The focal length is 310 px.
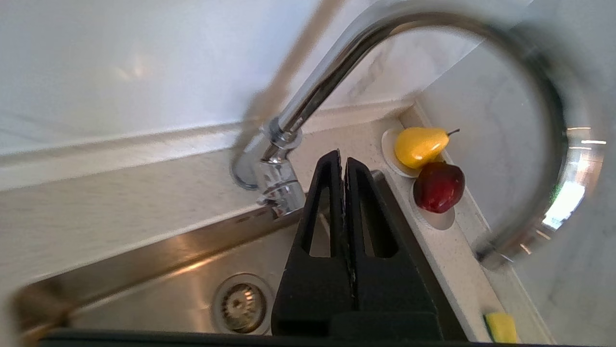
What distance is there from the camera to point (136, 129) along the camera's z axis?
1.054 ft

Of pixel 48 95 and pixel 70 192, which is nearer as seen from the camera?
pixel 48 95

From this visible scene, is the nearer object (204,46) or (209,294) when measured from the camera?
(204,46)

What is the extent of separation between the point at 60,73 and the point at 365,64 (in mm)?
327

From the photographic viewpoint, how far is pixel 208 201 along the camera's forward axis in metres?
0.396

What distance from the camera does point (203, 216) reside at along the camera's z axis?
38.3 centimetres

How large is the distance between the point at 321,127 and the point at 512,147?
320 mm

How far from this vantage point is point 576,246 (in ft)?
1.596

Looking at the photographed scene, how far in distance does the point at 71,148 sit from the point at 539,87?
38.0cm

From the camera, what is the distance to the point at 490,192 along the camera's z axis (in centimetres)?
56.7

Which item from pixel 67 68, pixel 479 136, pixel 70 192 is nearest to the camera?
pixel 67 68

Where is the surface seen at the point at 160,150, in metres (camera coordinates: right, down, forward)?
(-0.175, -0.032, 0.365)

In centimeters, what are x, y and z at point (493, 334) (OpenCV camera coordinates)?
(31.3, 26.7, 52.7)

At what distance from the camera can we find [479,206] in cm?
58.9

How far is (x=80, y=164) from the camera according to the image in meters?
0.321

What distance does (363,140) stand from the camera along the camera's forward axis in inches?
23.20

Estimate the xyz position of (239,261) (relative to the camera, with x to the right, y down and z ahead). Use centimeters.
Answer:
(-13.3, 16.1, 59.7)

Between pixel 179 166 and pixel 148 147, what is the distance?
0.052 meters

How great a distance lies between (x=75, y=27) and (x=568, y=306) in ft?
2.402

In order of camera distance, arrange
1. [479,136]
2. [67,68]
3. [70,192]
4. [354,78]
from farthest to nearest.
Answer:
[479,136] → [354,78] → [70,192] → [67,68]

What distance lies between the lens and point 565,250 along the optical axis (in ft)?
1.636

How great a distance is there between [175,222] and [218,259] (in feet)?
0.777
